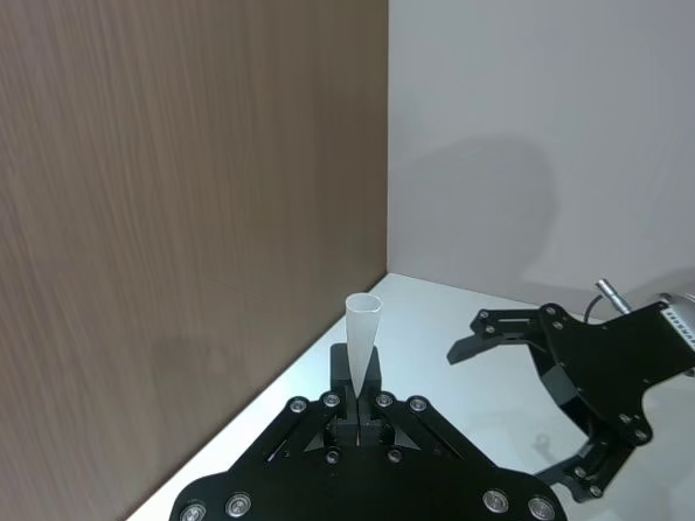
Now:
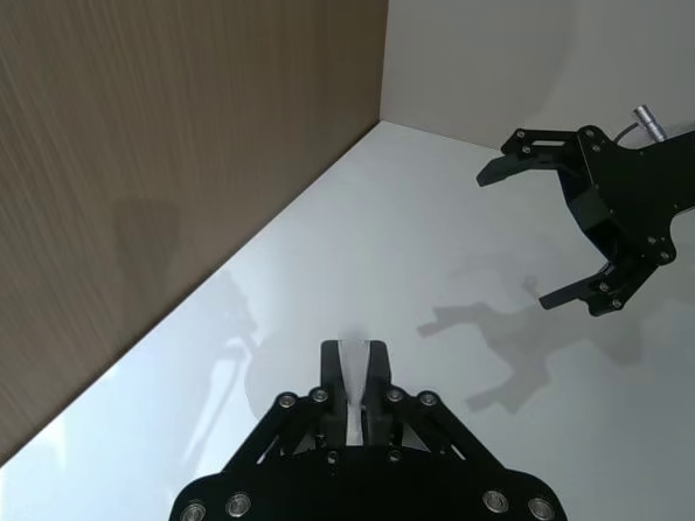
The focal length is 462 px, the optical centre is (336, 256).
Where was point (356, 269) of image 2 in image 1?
hidden
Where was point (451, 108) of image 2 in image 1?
[453, 260]
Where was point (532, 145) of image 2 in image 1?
[497, 323]
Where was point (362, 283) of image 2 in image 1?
hidden
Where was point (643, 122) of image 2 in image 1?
[605, 294]
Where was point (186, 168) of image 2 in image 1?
[191, 335]
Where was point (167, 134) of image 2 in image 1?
[175, 307]
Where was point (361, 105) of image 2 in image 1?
[368, 261]
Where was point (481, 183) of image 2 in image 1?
[452, 361]
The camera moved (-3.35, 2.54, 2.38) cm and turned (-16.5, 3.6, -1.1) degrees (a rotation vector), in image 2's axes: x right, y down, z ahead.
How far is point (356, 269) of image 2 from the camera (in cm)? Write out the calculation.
Same point in image 1: hidden, so can't triangulate
Estimated depth: about 52.5 cm
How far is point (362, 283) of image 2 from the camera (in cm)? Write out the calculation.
Same point in image 1: hidden, so can't triangulate
Estimated depth: about 50.9 cm
